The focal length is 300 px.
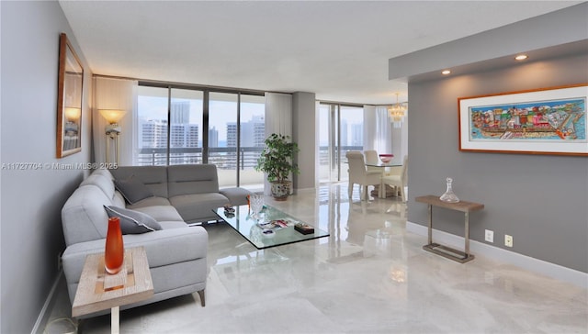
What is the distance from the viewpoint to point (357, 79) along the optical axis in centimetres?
557

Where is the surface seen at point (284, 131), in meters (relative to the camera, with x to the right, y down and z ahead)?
(-0.23, -0.85, 7.28)

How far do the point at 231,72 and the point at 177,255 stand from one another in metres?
3.60

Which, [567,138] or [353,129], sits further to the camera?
[353,129]

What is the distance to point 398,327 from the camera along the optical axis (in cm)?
204

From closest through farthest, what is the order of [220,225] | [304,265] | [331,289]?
[331,289] < [304,265] < [220,225]

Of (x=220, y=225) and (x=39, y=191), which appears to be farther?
(x=220, y=225)

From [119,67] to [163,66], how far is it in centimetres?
73

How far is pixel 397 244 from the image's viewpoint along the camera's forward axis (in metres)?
3.70

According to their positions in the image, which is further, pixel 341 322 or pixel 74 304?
pixel 341 322

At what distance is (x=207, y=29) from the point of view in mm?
3131

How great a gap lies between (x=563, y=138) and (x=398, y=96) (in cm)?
536

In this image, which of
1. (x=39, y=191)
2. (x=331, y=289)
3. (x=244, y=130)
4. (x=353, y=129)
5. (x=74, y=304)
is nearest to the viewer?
(x=74, y=304)

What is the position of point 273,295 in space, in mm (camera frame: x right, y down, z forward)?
(-167, 1036, 2459)

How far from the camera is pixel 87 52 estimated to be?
4.00 meters

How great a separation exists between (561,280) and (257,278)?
9.00 feet

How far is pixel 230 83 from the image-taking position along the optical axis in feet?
19.9

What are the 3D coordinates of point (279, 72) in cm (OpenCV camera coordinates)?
(-24, -158, 511)

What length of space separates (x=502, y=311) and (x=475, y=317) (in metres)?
0.25

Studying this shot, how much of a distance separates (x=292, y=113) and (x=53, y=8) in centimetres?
529

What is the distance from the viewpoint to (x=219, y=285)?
103 inches

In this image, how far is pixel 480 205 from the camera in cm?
322

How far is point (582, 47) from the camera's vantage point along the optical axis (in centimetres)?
254
